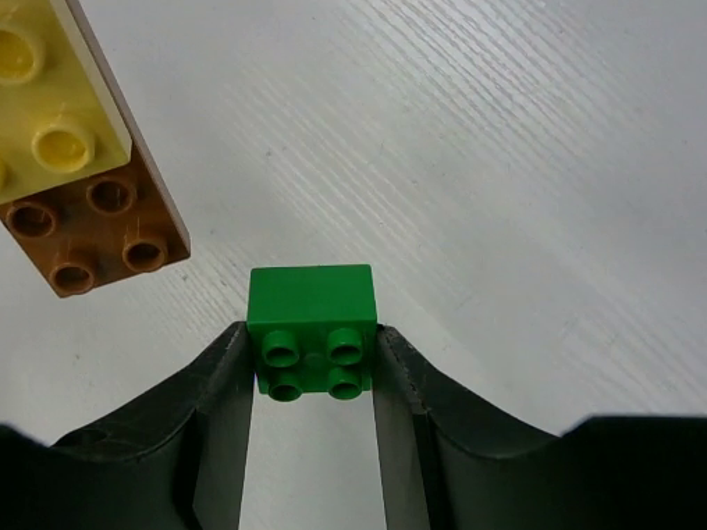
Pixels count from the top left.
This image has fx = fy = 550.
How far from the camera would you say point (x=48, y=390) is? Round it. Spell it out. twenty-seven centimetres
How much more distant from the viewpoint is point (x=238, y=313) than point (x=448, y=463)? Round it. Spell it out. eighteen centimetres
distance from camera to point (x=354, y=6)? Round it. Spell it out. twenty-three centimetres
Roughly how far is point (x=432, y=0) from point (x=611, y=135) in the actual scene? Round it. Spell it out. nine centimetres
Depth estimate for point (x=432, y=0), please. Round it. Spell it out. twenty-two centimetres
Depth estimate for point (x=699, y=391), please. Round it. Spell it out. twenty centimetres
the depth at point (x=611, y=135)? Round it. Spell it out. twenty centimetres
